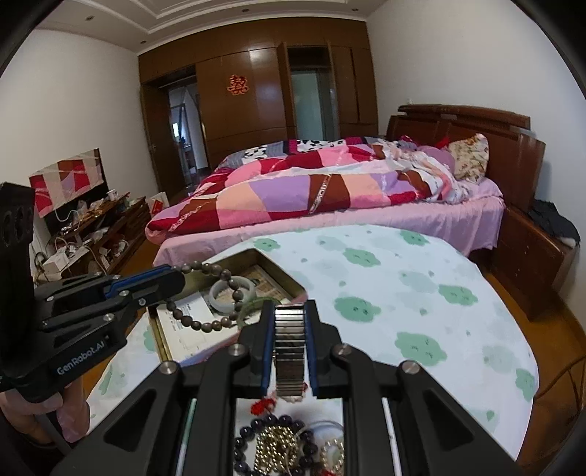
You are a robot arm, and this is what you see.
Q1. What's the depth to pixel (388, 111)?
A1. 249.2 cm

Q2. What's nearer the camera in this picture, pixel (365, 204) or pixel (418, 243)?
A2. Pixel (418, 243)

Q3. Could you estimate how far pixel (120, 215) is from the camera?
A3. 168.8 cm

Q4. Range to pixel (260, 418)?
A4. 17.7 cm

Q5. Okay, pixel (274, 440) versus pixel (247, 186): which one's closer to the camera?
A5. Pixel (274, 440)

